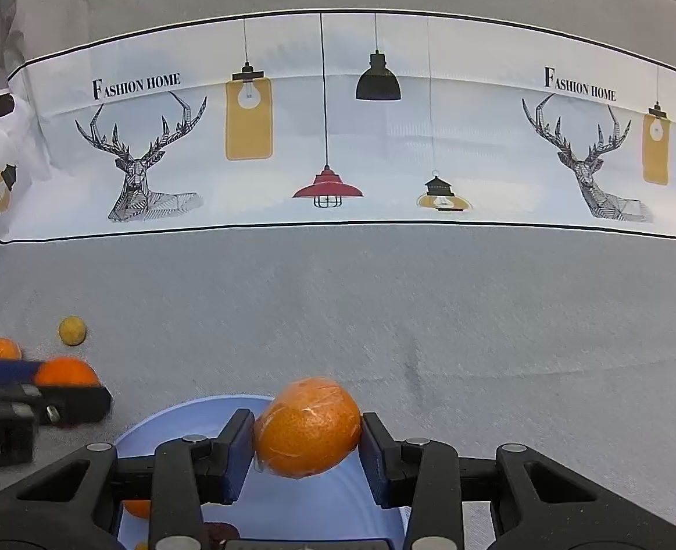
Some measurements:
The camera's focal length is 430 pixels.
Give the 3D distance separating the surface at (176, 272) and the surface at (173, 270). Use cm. About 0.7 cm apart.
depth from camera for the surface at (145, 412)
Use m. Looks like 0.288 m.
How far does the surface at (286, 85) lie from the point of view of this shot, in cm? Its depth is about 53.1 cm.
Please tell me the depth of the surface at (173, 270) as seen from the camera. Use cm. 41.9 cm, roughly.
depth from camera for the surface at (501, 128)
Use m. That's 0.546 m.
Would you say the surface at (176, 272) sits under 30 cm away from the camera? No.
